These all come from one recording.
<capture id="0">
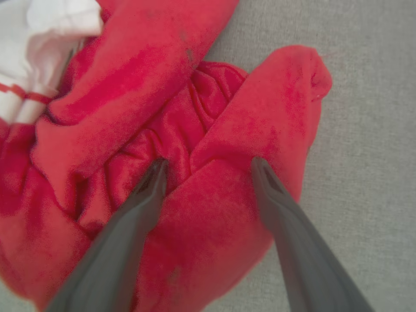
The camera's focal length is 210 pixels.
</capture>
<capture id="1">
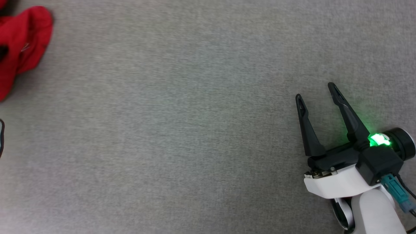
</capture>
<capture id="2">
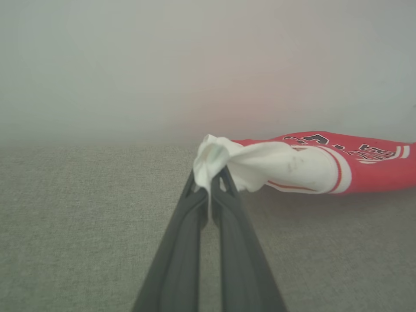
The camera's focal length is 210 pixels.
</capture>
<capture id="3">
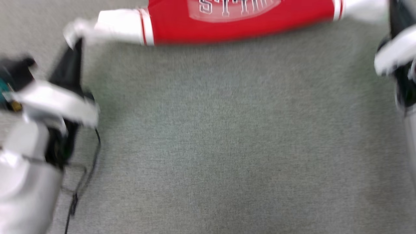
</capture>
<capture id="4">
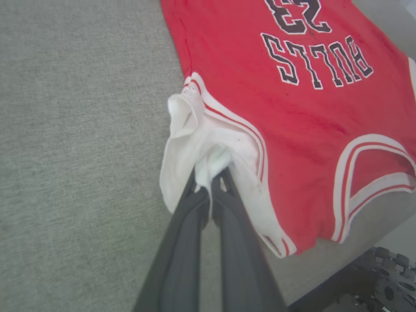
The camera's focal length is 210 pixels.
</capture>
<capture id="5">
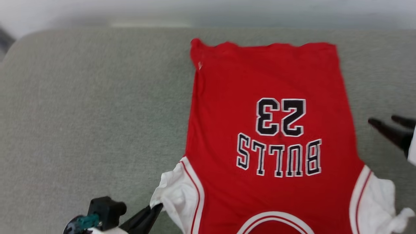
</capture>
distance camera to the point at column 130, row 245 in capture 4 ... 140 millimetres
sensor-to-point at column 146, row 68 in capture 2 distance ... 359 millimetres
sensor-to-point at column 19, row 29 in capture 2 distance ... 313 millimetres
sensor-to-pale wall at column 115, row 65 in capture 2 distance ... 349 millimetres
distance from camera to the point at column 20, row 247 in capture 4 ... 125 millimetres
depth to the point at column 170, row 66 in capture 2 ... 358 millimetres
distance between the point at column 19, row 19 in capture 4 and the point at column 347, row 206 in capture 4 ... 326 millimetres
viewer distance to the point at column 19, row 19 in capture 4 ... 169 millimetres
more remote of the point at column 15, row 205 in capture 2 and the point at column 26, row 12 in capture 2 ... the point at column 26, row 12 in capture 2
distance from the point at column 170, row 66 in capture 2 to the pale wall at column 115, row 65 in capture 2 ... 90 millimetres
